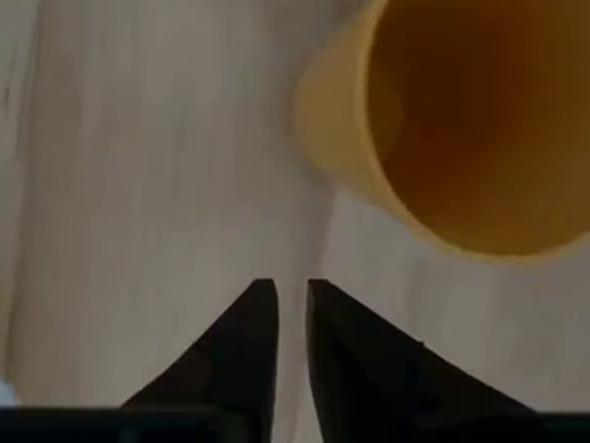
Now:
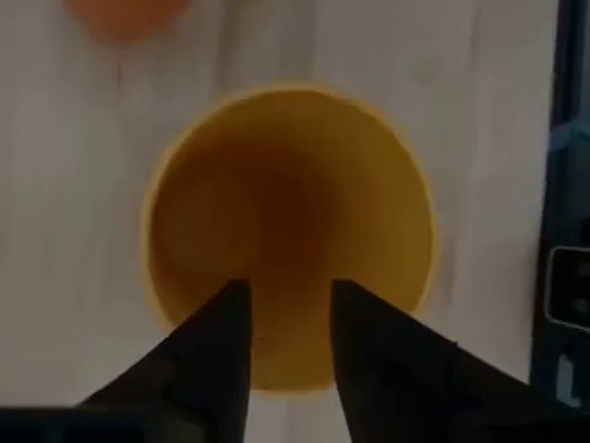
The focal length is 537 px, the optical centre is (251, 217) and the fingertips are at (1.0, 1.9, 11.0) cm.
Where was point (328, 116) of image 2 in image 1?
out of view
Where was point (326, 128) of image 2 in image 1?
out of view
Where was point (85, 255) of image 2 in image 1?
[216, 138]
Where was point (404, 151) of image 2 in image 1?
out of view
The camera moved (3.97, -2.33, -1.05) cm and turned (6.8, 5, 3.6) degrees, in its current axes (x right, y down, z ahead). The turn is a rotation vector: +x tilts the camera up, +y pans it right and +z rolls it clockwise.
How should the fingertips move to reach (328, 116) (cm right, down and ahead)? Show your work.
In image 1: out of view, so can't triangulate
Depth by eye ≈ 15.9 cm
Right of the camera = (x - centre x) × depth / focal length = (328 - 251) × 15.9 / 537 = 2.3 cm
Down from the camera = (y - centre y) × depth / focal length = (116 - 217) × 15.9 / 537 = -3.0 cm
Offset = (right, down, depth) - fingertips = (2.3, -3.0, 15.9) - (1.0, 1.9, 11.0) = (1.3, -4.9, 4.9) cm
Between the fingers? no
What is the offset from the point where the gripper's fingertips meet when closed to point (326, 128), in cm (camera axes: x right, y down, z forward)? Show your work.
In image 1: out of view, so can't triangulate
Depth by eye ≈ 16.7 cm
Right of the camera = (x - centre x) × depth / focal length = (326 - 251) × 16.7 / 537 = 2.3 cm
Down from the camera = (y - centre y) × depth / focal length = (128 - 217) × 16.7 / 537 = -2.8 cm
Offset = (right, down, depth) - fingertips = (2.3, -2.8, 16.7) - (1.0, 1.9, 11.0) = (1.3, -4.7, 5.7) cm
Between the fingers? no
